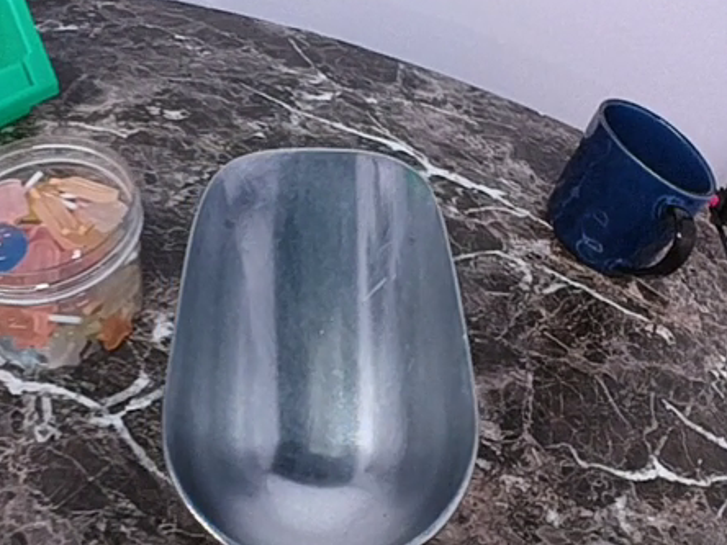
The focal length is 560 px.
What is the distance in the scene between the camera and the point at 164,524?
185mm

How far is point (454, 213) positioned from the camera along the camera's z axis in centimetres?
34.5

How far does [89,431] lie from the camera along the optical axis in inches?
7.83

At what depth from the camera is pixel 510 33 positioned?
0.460 m

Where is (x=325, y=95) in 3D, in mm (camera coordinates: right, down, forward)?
(-26, -128, 394)

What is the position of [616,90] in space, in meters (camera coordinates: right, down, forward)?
(0.239, -0.173, 0.476)

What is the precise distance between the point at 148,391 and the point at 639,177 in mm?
277

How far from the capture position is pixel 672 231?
31.0 cm

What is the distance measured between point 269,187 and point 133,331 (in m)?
0.145

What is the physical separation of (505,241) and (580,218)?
0.171ft

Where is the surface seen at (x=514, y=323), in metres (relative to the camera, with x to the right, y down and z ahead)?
(0.083, 0.027, 0.300)

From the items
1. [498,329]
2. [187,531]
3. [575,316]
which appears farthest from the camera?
[575,316]

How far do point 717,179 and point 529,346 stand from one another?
0.392 meters

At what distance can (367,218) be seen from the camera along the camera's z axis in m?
0.123

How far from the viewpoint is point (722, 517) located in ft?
0.832

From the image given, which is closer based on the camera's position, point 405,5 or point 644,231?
point 644,231

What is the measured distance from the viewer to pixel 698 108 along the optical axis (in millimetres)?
468

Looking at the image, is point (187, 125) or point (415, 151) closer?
point (187, 125)

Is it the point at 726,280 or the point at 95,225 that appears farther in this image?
the point at 726,280

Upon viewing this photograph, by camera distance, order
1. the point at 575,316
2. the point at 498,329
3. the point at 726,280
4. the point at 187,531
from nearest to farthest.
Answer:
the point at 187,531
the point at 498,329
the point at 575,316
the point at 726,280

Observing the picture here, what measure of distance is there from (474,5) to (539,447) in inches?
14.62

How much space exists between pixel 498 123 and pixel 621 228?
0.515 feet

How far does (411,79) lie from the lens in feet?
1.457
